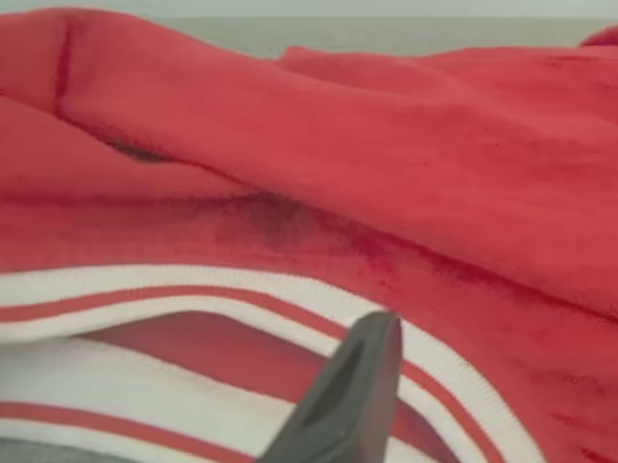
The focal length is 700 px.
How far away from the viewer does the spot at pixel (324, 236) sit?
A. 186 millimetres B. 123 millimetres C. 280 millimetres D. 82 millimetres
A

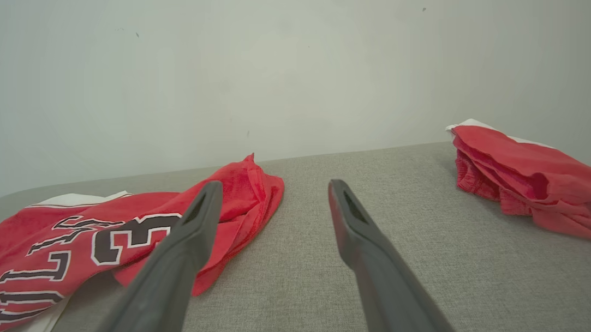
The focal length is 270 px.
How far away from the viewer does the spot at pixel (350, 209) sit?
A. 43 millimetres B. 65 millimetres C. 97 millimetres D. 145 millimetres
C

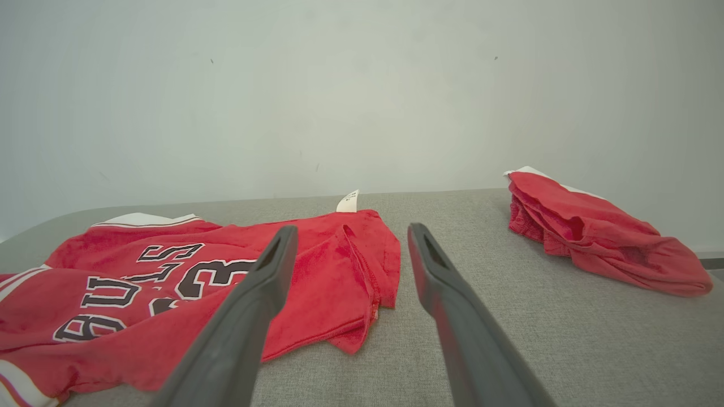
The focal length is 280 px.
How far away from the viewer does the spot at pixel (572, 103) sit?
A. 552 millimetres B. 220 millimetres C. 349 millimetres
A

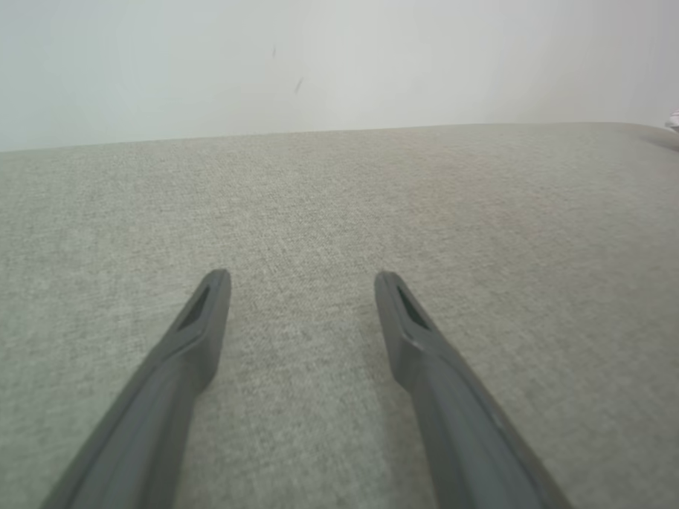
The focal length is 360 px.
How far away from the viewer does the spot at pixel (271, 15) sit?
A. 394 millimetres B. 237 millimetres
A

